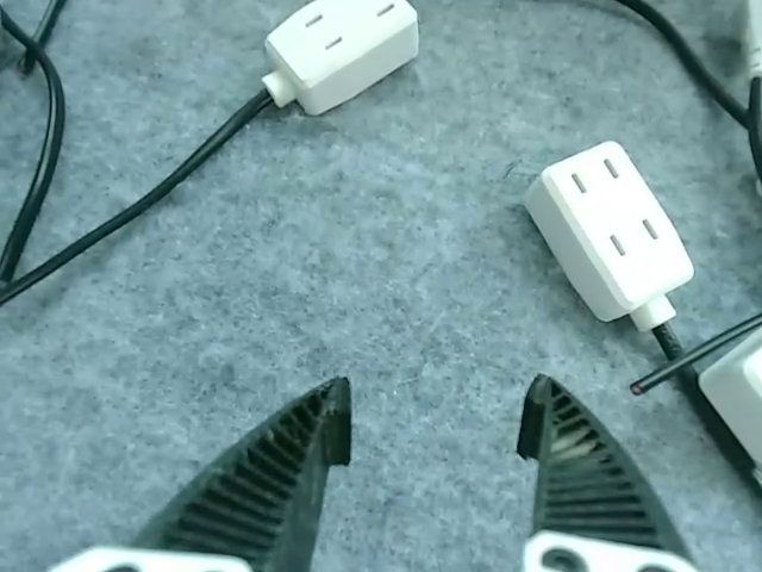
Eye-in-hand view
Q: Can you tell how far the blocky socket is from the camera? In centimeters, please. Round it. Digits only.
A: 16
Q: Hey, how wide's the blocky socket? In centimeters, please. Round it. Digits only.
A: 3
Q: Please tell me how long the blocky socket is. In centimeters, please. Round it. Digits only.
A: 6
